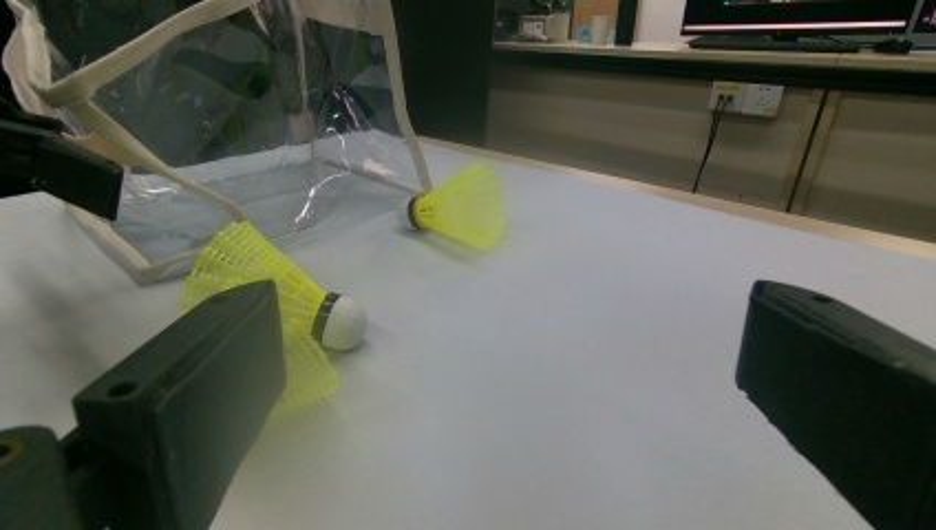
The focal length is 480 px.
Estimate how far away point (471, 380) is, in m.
0.224
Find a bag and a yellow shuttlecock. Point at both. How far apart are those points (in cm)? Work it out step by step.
Bag: pixel (235, 93), depth ≈ 31.8 cm
Yellow shuttlecock: pixel (460, 210), depth ≈ 34.6 cm
Difference across the image ≈ 16.8 cm
Depth difference = 34.6 - 31.8 = 2.8 cm
Total distance = sqrt(difference across the image^2 + depth difference^2) = sqrt(16.8^2 + 2.8^2) = 17.0 cm
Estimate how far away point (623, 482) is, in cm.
17.5
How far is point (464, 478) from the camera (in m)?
0.177
